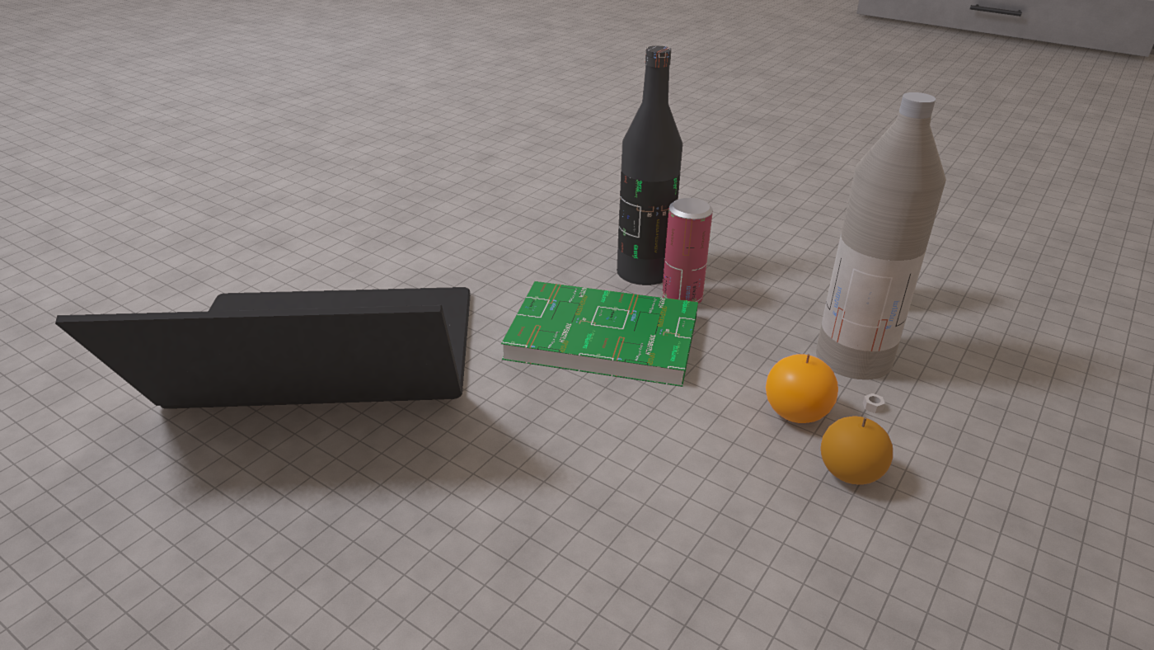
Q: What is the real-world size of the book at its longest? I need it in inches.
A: 8.4
